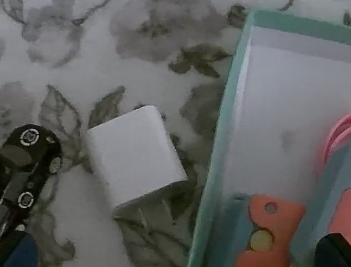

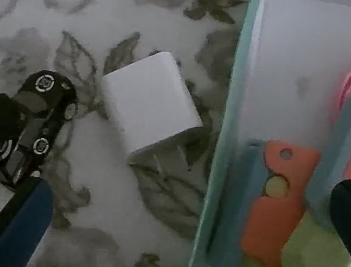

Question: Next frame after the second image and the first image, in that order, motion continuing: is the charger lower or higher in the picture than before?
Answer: lower

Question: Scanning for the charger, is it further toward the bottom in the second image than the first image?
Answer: no

